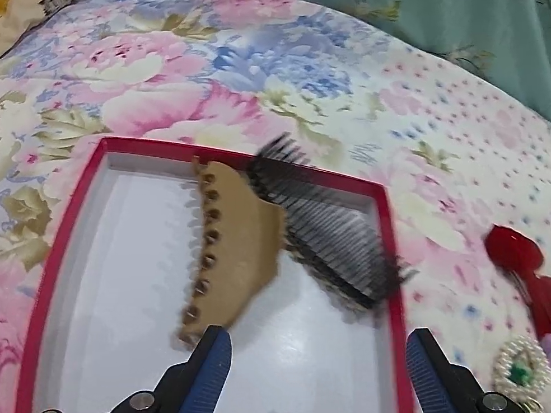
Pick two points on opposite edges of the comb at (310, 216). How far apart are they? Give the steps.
True size ≈ 12.6 cm
Edges: (254, 157), (387, 297)
Size in pixels = √((387 - 254)² + (297 - 157)²) = 193 px
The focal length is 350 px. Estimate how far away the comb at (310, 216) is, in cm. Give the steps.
Distance from the camera = focal length · true size / size in pixels = 350 · 12.6 / 193 = 22.8 cm
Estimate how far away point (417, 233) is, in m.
0.279
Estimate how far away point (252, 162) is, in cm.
22.2
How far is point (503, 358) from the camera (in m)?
0.251
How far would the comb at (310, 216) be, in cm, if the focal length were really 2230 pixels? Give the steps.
Distance from the camera = focal length · true size / size in pixels = 2230 · 12.6 / 193 = 145.6 cm
